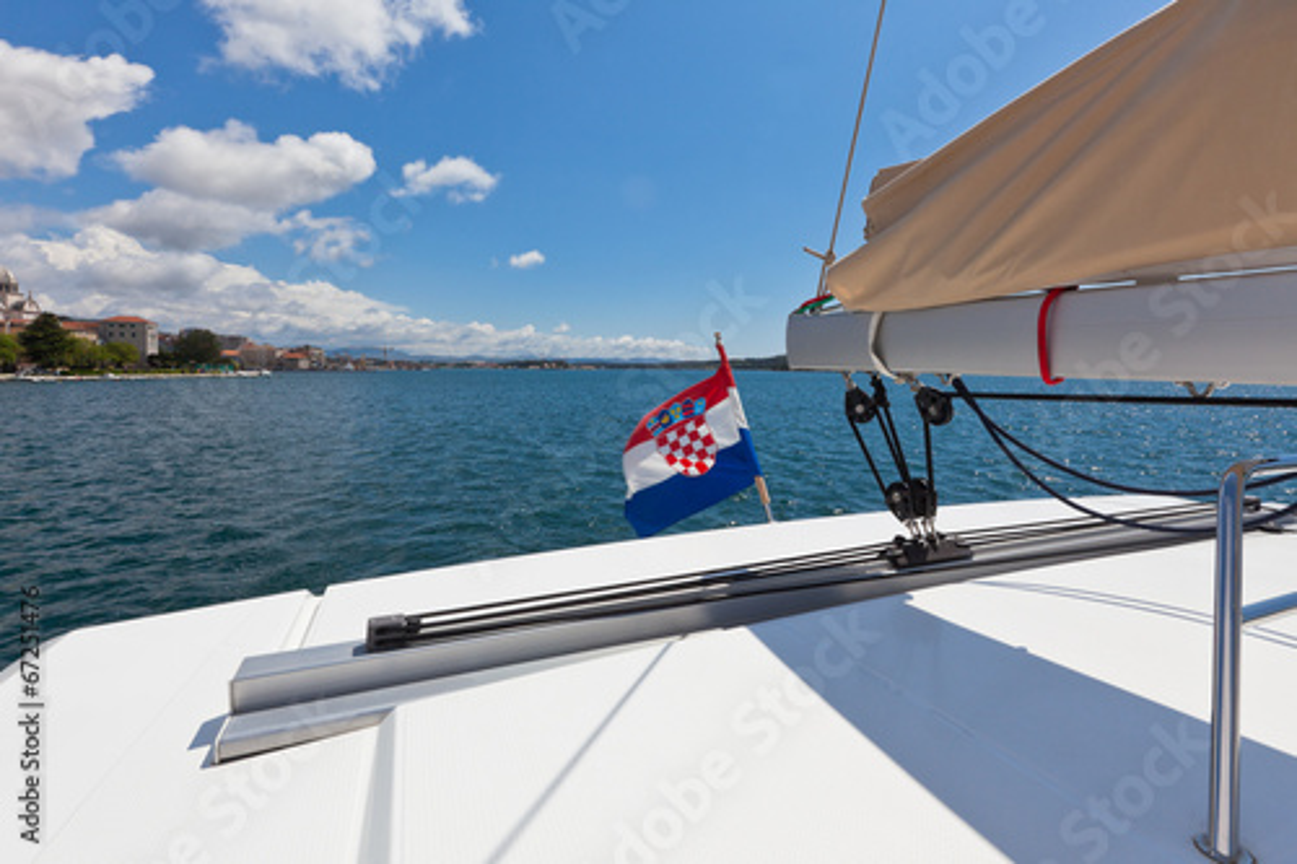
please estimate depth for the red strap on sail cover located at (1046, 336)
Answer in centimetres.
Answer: About 195.8 cm from the camera.
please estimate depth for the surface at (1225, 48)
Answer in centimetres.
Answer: About 164.7 cm from the camera.
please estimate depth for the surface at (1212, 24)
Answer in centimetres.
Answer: About 169.0 cm from the camera.
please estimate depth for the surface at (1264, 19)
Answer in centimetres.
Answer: About 161.6 cm from the camera.
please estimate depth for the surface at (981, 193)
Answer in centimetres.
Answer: About 208.9 cm from the camera.
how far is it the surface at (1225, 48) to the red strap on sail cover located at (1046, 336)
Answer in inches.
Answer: Approximately 30.9 in.
